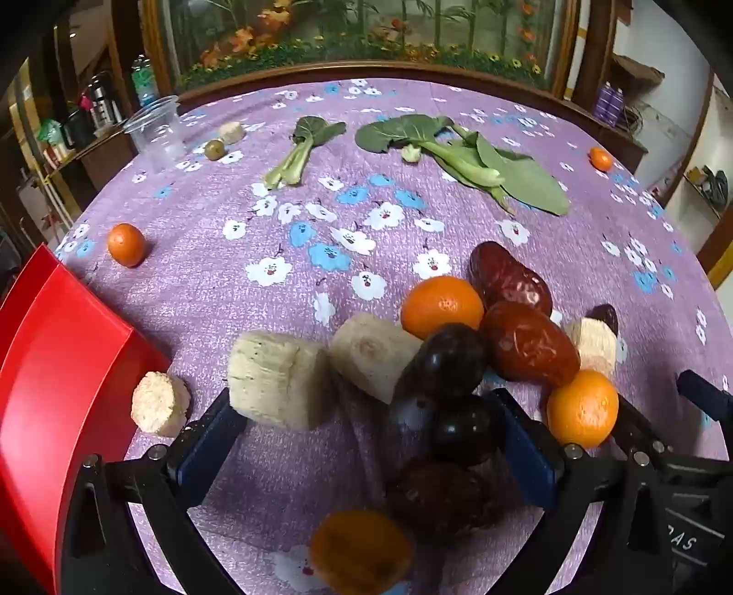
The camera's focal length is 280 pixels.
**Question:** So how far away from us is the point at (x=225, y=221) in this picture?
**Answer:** 17.8 centimetres.

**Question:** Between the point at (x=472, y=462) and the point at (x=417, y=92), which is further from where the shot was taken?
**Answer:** The point at (x=417, y=92).

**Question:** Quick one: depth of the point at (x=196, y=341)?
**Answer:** 12.6 centimetres.

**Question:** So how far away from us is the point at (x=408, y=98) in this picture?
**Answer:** 36.5 centimetres.

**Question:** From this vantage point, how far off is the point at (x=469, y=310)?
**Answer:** 11.4 centimetres.

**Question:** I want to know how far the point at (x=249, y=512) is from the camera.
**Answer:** 8.4 centimetres.

